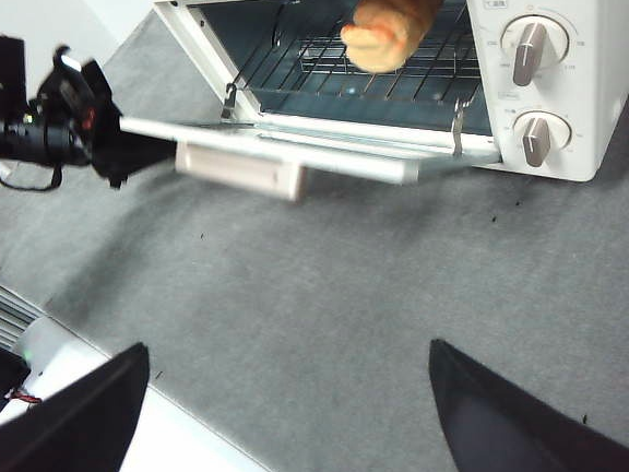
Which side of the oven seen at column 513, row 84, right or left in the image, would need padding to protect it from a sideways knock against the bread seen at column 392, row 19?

left

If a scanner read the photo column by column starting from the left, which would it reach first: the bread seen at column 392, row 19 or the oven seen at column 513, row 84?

the bread

